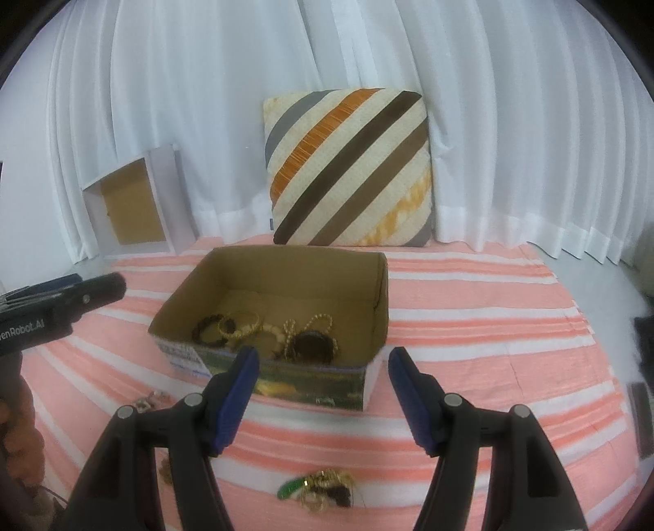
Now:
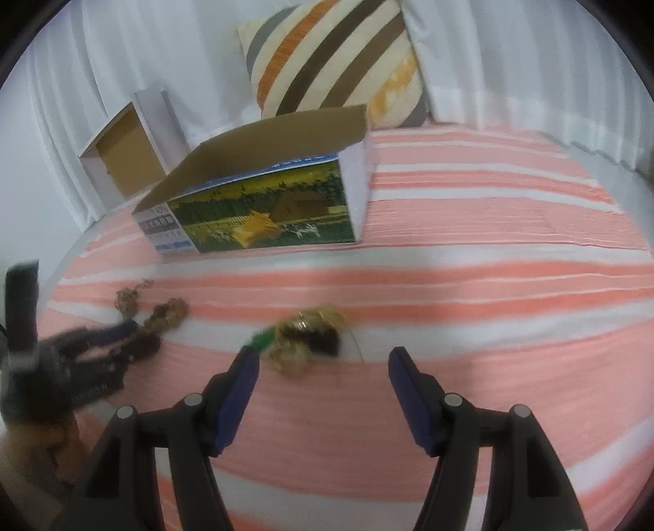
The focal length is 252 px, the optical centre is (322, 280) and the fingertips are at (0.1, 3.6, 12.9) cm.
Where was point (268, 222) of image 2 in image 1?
[291, 389]
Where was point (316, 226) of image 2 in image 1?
[334, 400]
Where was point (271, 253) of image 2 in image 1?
[290, 406]
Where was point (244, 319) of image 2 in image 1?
[271, 467]
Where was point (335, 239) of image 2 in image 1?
[347, 407]
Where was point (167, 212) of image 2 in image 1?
[192, 352]
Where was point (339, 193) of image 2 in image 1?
[359, 389]
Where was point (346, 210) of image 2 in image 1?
[361, 397]
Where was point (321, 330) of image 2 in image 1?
[337, 487]
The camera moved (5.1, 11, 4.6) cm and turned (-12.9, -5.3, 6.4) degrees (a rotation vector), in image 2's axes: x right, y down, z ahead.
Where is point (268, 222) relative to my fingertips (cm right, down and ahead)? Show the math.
Match in image 1: (291, 389)
Lens distortion: too large to triangulate
Depth by eye ≈ 21.7 cm
Right of the camera ≈ -4.9 cm
Down from the camera ≈ -5.2 cm
Offset = (right, down, depth) − fingertips = (-4.9, -5.2, 21.7) − (0.1, 3.6, 12.9) = (-5.0, -8.8, 8.8) cm
Would the fingertips close on that exact spot? no
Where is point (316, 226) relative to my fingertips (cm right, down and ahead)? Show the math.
Match in image 1: (334, 400)
Lens distortion: too large to triangulate
Depth by eye ≈ 21.0 cm
Right of the camera ≈ -0.5 cm
Down from the camera ≈ -4.7 cm
Offset = (right, down, depth) − fingertips = (-0.5, -4.7, 21.0) − (0.1, 3.6, 12.9) = (-0.6, -8.3, 8.1) cm
Would the fingertips close on that exact spot? no
